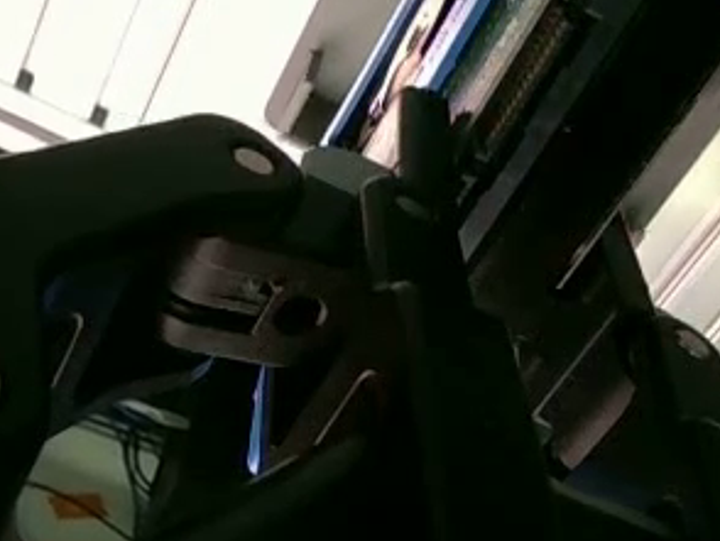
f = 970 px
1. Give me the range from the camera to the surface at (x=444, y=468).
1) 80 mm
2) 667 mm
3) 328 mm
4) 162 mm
1
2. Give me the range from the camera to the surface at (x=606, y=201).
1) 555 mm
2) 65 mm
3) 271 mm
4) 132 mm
4
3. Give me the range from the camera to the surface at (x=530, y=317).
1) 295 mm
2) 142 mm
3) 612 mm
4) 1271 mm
2
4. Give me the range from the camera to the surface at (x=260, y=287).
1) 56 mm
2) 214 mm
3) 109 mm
3
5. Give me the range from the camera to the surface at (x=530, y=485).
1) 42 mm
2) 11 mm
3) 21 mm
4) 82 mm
4
